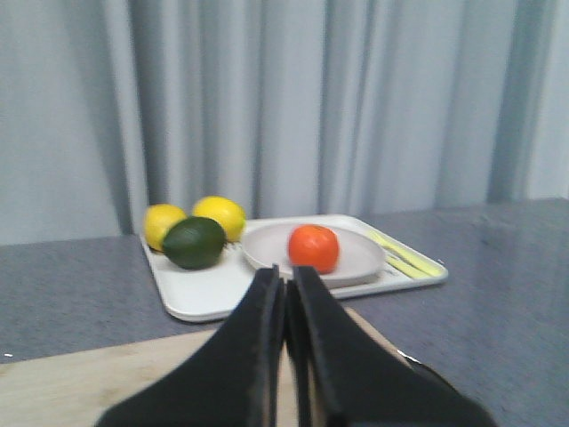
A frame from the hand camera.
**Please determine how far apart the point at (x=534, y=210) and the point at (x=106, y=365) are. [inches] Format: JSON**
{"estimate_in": 38.0}

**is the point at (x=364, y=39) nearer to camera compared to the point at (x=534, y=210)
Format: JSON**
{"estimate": true}

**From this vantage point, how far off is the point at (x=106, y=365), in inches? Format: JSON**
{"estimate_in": 14.0}

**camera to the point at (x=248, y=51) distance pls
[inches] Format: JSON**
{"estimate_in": 27.7}

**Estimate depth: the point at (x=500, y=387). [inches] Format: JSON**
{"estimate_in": 15.2}

